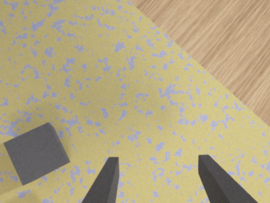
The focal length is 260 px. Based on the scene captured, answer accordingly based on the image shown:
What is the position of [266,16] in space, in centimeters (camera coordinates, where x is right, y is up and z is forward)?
(53.7, 34.6, 104.9)

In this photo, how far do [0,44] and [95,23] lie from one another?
0.084 meters

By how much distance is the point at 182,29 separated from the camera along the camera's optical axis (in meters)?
0.967

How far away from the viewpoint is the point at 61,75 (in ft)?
0.747

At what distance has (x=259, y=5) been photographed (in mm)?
1055

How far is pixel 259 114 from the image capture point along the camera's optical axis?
950mm

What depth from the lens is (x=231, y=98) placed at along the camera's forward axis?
25.3 centimetres

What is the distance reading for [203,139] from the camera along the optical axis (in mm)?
239

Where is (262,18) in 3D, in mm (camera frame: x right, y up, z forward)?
(519, 337, 1044)

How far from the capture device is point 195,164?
9.16 inches

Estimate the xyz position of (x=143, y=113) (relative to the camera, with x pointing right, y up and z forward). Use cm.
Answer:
(0.7, -1.0, 23.4)

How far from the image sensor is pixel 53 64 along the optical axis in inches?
9.00

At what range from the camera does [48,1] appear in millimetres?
240

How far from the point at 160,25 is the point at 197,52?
16.9 cm

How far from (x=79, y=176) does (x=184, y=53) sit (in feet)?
0.485

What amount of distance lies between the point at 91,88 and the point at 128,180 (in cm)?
8.4
